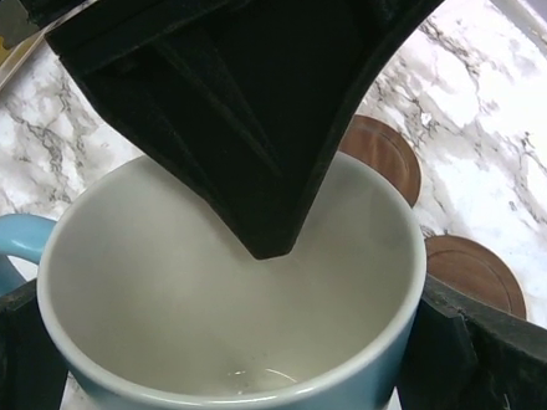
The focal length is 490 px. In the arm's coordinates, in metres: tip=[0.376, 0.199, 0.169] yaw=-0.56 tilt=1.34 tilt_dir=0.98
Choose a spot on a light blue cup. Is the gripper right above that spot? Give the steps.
Light blue cup: pixel (238, 374)
Going straight down, the gripper lands at: (226, 279)
Gap right in the image ≈ 0.006 m
Gap up in the image ≈ -0.026 m
Image right, in the arm's axes = (cos(yaw), sin(yaw)) = (cos(-0.56), sin(-0.56)) = (0.847, -0.531)
Image up, in the arm's axes = (-sin(yaw), cos(yaw)) = (0.531, 0.847)
Move = gap right × image right + gap up × image up = 0.006 × (0.847, -0.531) + (-0.026) × (0.531, 0.847) = (-0.009, -0.025) m
Target = tip + move = (0.376, 0.199) + (-0.009, -0.025) = (0.367, 0.174) m
Distance to move = √((-0.009)² + (-0.025)²) = 0.027 m
Lined up (within 0.02 m)? 0.027 ≥ 0.02, so no
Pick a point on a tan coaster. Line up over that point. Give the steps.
Tan coaster: pixel (369, 141)
Going straight down, the gripper lands at: (226, 279)
Gap right in the image ≈ 0.113 m
Gap up in the image ≈ 0.150 m
Image right, in the arm's axes = (cos(yaw), sin(yaw)) = (cos(-0.56), sin(-0.56)) = (0.847, -0.531)
Image up, in the arm's axes = (-sin(yaw), cos(yaw)) = (0.531, 0.847)
Move = gap right × image right + gap up × image up = 0.113 × (0.847, -0.531) + 0.150 × (0.531, 0.847) = (0.175, 0.067) m
Target = tip + move = (0.376, 0.199) + (0.175, 0.067) = (0.551, 0.266) m
Distance to move = √(0.175² + 0.067²) = 0.187 m
Lined up before the move (within 0.02 m)? 0.187 ≥ 0.02, so no
